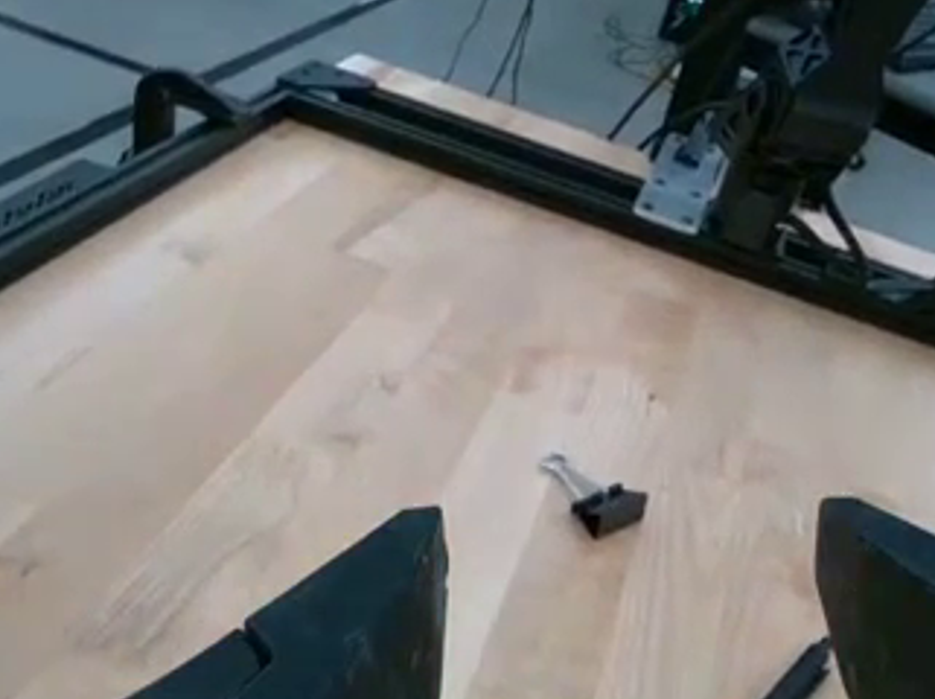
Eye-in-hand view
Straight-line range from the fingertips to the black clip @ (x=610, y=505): 34.1 cm.
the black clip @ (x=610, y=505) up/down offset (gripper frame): 15.8 cm down.
